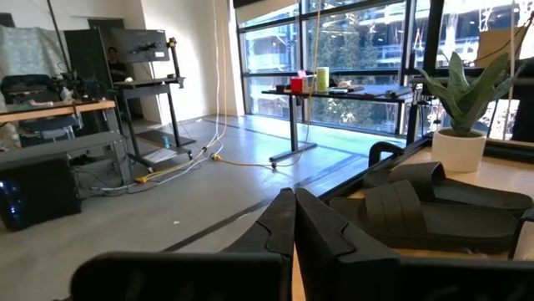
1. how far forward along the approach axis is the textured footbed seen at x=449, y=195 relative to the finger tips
For the fingertips to be even with the textured footbed seen at x=449, y=195, the arm must advance 275 mm.
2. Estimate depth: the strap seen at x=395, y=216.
As far as I can tell, the strap seen at x=395, y=216 is 354 mm from the camera.
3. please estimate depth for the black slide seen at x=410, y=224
In camera coordinates, the black slide seen at x=410, y=224 has a depth of 346 mm.
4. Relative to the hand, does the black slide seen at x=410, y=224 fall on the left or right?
The lateral correction needed for the black slide seen at x=410, y=224 is to the right.
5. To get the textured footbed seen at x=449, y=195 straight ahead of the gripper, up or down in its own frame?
For pointing at the textured footbed seen at x=449, y=195, the required vertical shift in the gripper's frame is down.
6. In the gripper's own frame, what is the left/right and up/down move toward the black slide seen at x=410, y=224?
The alignment correction needed for the black slide seen at x=410, y=224 in the gripper frame is 171 mm right and 148 mm down.
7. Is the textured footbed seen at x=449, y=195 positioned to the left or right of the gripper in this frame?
Relative to the end effector, the textured footbed seen at x=449, y=195 falls on the right.
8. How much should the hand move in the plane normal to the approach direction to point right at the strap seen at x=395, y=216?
Aligning the claw with the strap seen at x=395, y=216 in gripper coordinates takes 155 mm right and 143 mm down.
